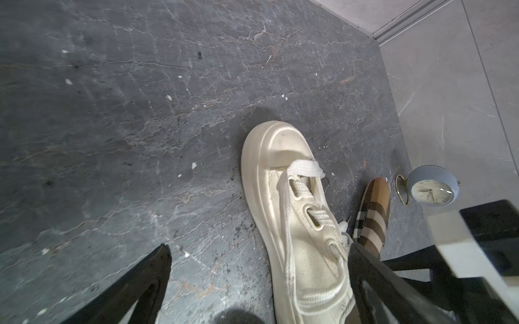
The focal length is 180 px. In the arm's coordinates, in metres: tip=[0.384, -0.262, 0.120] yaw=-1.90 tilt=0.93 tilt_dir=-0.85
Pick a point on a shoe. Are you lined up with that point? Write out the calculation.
Shoe: at (282, 172)
Where the gripper would land, going straight down: (200, 238)
Gap right in the image ~ 0.063 m
Gap up in the image ~ 0.060 m
Image right, in the arm's axes = (cos(yaw), sin(yaw)) = (cos(-1.90), sin(-1.90)) = (-0.323, -0.946)
Image up, in the arm's axes = (-sin(yaw), cos(yaw)) = (0.946, -0.323)
Move = gap right * image right + gap up * image up = 0.063 * (-0.323, -0.946) + 0.060 * (0.946, -0.323) = (0.036, -0.079) m
Target = tip + move = (0.384, -0.262) + (0.036, -0.079) = (0.420, -0.341) m
Length of the move = sqrt(0.036**2 + (-0.079)**2) = 0.087 m
Lined up (within 0.02 m)? 0.087 >= 0.02, so no
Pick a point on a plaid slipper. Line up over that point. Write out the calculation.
Plaid slipper: at (370, 228)
Where the gripper would land, going straight down: (200, 238)
Gap right in the image ~ 0.261 m
Gap up in the image ~ 0.000 m
Image right, in the arm's axes = (cos(yaw), sin(yaw)) = (cos(-1.90), sin(-1.90)) = (-0.323, -0.946)
Image up, in the arm's axes = (-sin(yaw), cos(yaw)) = (0.946, -0.323)
Move = gap right * image right + gap up * image up = 0.261 * (-0.323, -0.946) + 0.000 * (0.946, -0.323) = (-0.084, -0.247) m
Target = tip + move = (0.384, -0.262) + (-0.084, -0.247) = (0.300, -0.509) m
Length of the move = sqrt((-0.084)**2 + (-0.247)**2) = 0.261 m
Lined up before the move (within 0.02 m)? 0.261 >= 0.02, so no
